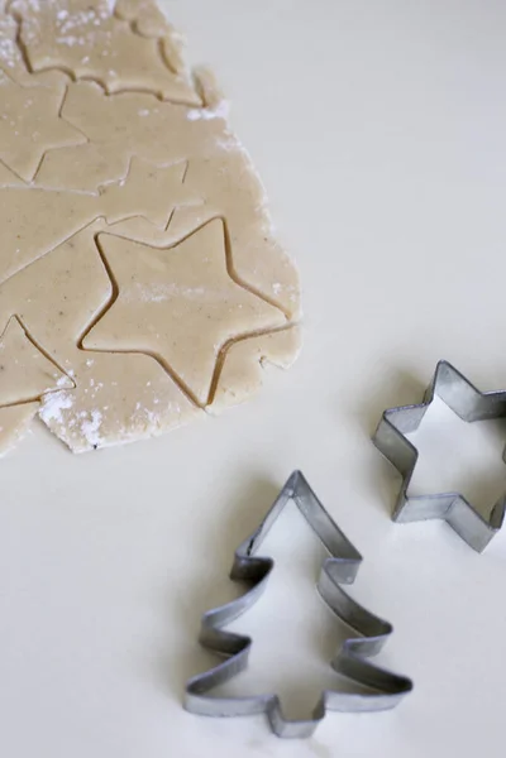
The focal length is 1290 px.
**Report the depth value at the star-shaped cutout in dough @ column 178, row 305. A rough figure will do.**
47 cm

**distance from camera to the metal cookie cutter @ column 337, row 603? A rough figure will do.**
41 cm

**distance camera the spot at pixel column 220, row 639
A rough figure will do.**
40 cm

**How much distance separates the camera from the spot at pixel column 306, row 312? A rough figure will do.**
48 cm

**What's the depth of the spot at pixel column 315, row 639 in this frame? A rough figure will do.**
41 cm

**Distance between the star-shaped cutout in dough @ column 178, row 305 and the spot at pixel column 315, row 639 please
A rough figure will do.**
13 cm

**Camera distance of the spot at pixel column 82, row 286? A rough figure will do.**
47 cm

